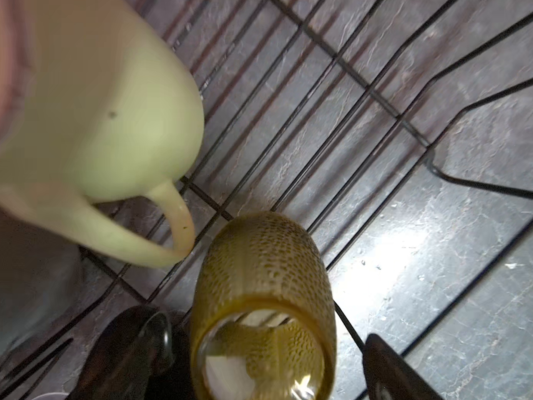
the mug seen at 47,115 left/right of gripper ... left
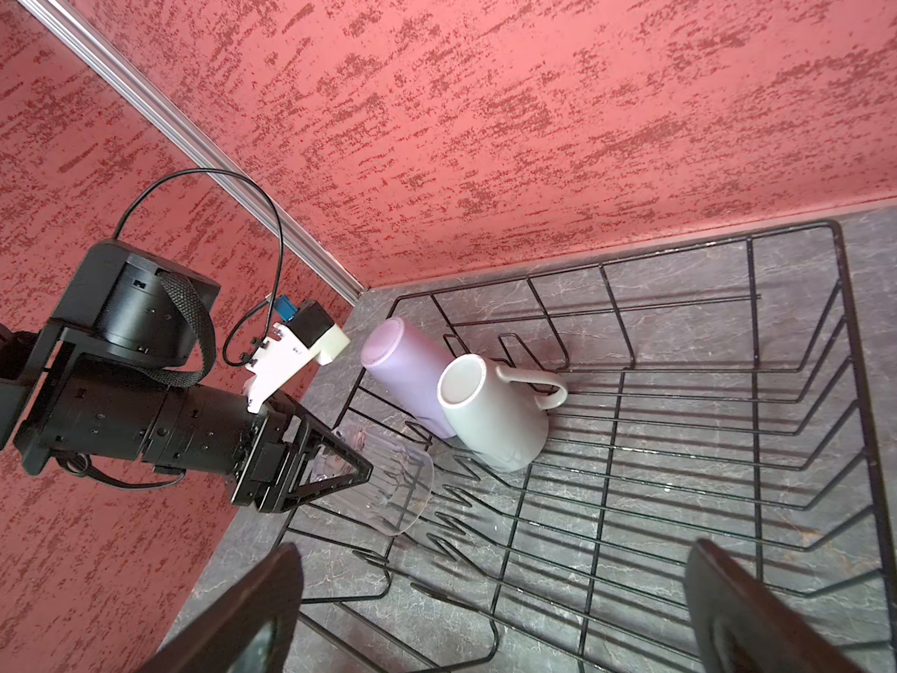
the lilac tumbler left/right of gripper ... left
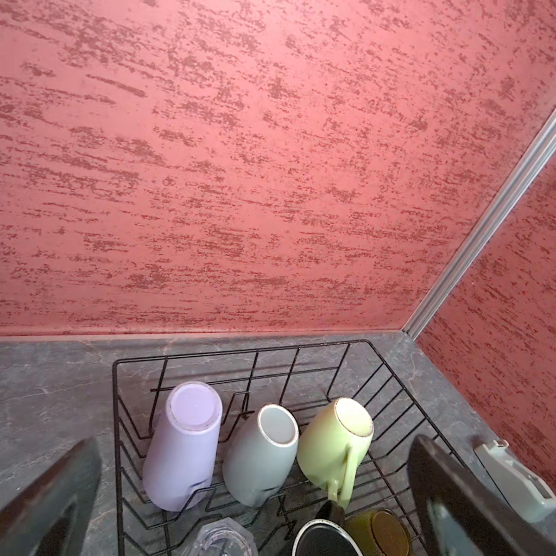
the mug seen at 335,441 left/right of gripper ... right
